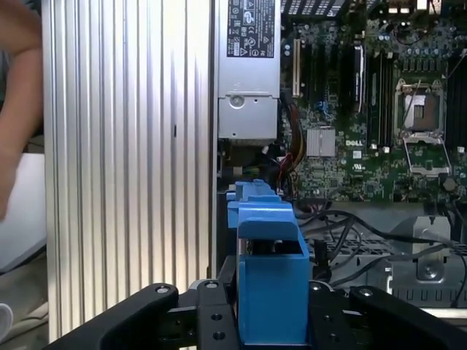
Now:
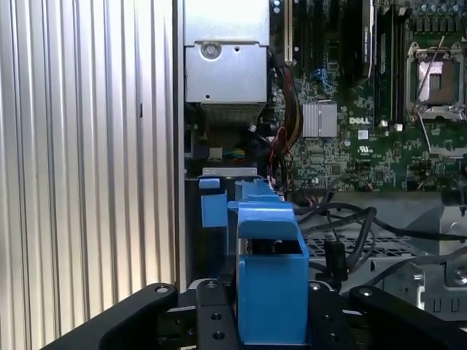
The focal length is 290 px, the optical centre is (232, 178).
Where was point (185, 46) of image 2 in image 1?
[219, 98]
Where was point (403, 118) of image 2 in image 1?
[391, 141]
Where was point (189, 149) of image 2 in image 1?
[219, 170]
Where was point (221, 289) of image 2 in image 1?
on the gripper
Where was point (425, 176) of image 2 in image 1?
[408, 190]
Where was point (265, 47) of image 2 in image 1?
[277, 99]
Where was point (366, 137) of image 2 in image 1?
[360, 156]
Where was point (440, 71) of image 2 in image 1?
[423, 103]
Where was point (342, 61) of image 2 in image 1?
[340, 95]
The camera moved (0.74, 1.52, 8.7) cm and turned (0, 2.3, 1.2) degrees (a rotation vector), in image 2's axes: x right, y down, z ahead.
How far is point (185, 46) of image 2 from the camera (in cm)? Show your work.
In image 1: (219, 98)
Lens distortion: small
With the camera's turn undone = (219, 98) rotated by (0, -2.3, -1.2) degrees = (206, 98)
Shift in y = 98 − 46 = 52 px
Pixels from centre = 98 − 178 = -80 px
Depth = (focal length × move down − pixels from centre × move ahead) ÷ shift = (290 × 1.52 − (-80) × 8.7) ÷ 52 = (440.8 − (-696)) ÷ 52 = 1136.8 ÷ 52 = 21.9 cm
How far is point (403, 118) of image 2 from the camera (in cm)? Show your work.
In image 1: (391, 141)
Lens distortion: small
With the camera's turn undone = (391, 141) rotated by (0, -2.3, -1.2) degrees = (375, 139)
Shift in x = 375 − 403 = -28 px
Pixels from centre = 375 − 232 = 143 px
Depth = (focal length × move right − pixels from centre × move ahead) ÷ shift = (290 × 0.74 − 143 × 8.7) ÷ (-28) = (214.6 − 1244.1) ÷ (-28) = -1029.5 ÷ (-28) = 36.8 cm
